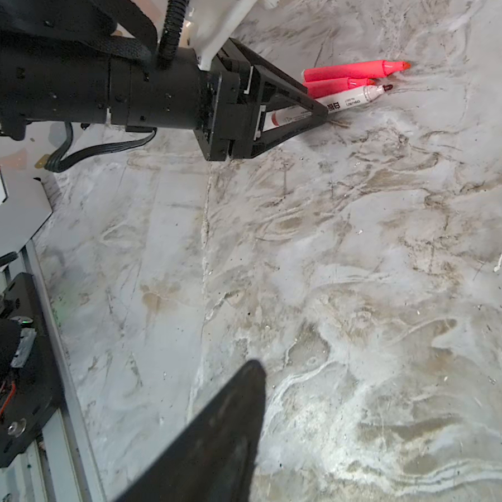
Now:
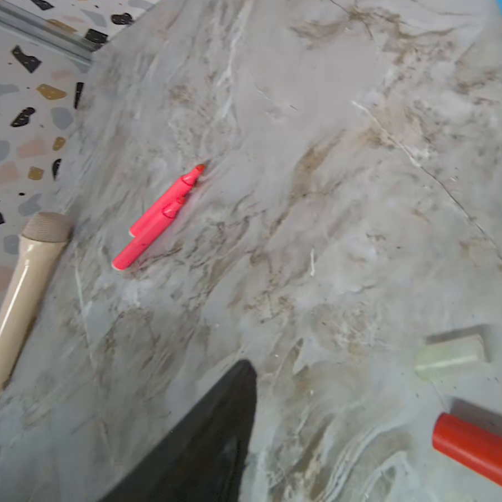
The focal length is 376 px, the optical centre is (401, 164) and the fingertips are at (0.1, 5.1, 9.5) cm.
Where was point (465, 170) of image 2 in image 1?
out of view
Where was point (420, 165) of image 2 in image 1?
out of view
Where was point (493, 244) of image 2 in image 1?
out of view
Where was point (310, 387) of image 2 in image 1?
[446, 373]
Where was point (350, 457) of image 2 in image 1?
[465, 472]
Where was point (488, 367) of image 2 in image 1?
out of view
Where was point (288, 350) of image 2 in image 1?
[435, 319]
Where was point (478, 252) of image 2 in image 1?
out of view
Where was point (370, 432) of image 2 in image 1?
[499, 471]
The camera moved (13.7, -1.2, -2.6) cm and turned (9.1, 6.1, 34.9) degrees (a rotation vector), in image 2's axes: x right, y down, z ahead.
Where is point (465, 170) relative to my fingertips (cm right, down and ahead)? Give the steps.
Same point in image 1: out of view, so can't triangulate
Estimated depth ≈ 22.5 cm
Right of the camera = (x − centre x) × depth ÷ focal length = (465 − 401) × 22.5 ÷ 376 = 3.8 cm
Down from the camera = (y − centre y) × depth ÷ focal length = (170 − 164) × 22.5 ÷ 376 = 0.4 cm
Offset = (right, down, depth) − fingertips = (3.8, 0.4, 22.5) − (0.1, 5.1, 9.5) = (3.7, -4.7, 13.0) cm
Would closing now pinch that exact spot? no
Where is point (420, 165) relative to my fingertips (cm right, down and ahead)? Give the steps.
Same point in image 1: out of view, so can't triangulate
Estimated depth ≈ 24.4 cm
Right of the camera = (x − centre x) × depth ÷ focal length = (420 − 401) × 24.4 ÷ 376 = 1.2 cm
Down from the camera = (y − centre y) × depth ÷ focal length = (165 − 164) × 24.4 ÷ 376 = 0.1 cm
Offset = (right, down, depth) − fingertips = (1.2, 0.1, 24.4) − (0.1, 5.1, 9.5) = (1.1, -5.0, 14.9) cm
Would closing now pinch that exact spot? no
